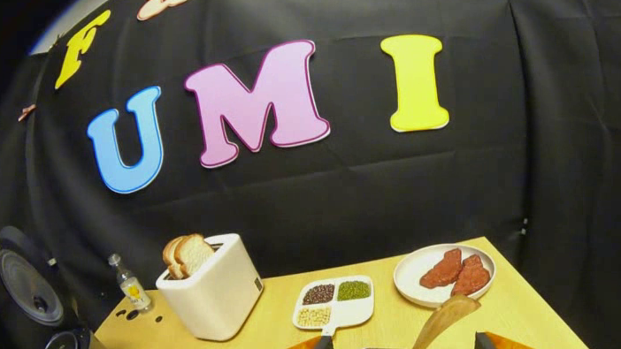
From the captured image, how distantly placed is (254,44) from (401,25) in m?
0.405

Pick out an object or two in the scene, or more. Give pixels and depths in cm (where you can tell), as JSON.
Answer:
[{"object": "white toaster", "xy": [209, 291], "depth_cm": 45.9}, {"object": "small bottle", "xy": [129, 288]}]

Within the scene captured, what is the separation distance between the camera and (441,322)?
0.634 ft

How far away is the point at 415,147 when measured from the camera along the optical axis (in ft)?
2.386

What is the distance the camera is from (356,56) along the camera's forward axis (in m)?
0.699

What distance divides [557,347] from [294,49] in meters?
0.893

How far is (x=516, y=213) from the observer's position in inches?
29.35

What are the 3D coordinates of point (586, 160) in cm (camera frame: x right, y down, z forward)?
(73.4, -8.4, 50.0)

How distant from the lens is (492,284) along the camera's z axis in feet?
1.307

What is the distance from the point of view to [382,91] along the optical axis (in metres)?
0.710

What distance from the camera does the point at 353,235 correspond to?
2.492 ft

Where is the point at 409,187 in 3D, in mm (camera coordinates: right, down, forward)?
(269, 39, 742)

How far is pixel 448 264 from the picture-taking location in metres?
0.490

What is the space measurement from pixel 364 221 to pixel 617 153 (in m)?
0.743

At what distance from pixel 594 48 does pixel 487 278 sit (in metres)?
0.778

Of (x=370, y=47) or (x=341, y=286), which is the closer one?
(x=341, y=286)

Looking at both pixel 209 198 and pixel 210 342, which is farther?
pixel 209 198
